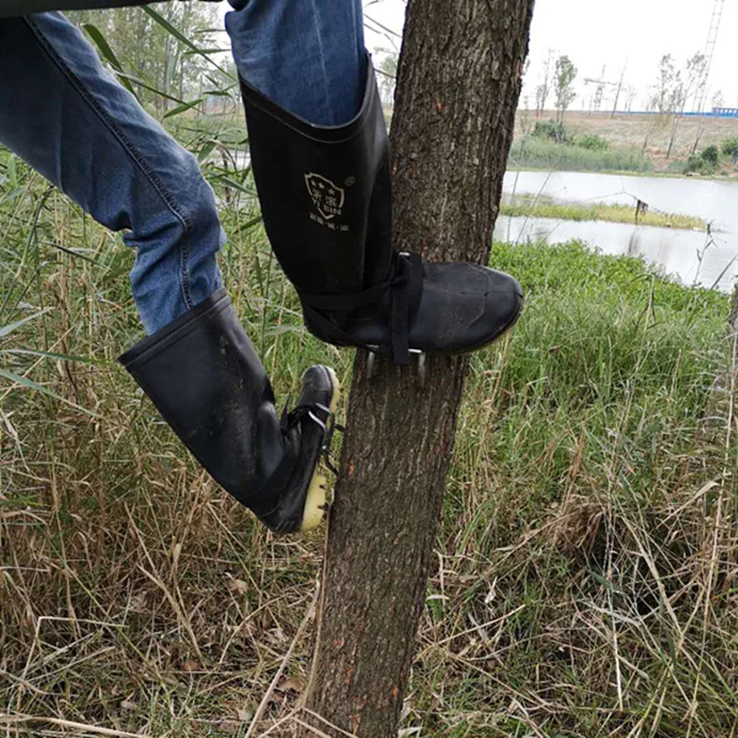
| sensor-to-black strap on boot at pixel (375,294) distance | 1.4 metres. |
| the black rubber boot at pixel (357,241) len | 0.4 metres. |
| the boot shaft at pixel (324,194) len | 0.3 metres. |
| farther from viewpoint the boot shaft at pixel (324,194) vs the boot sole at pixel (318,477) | The boot sole. |
